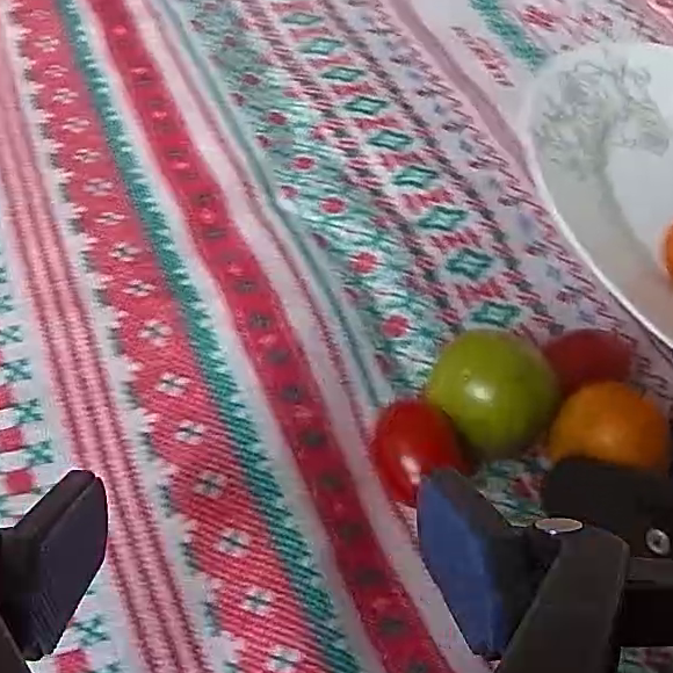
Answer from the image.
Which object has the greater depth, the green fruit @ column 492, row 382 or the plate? The plate
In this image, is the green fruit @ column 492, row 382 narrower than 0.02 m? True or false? False
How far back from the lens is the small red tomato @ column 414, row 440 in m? 0.192 m
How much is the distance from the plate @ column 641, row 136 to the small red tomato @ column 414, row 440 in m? 0.185 m
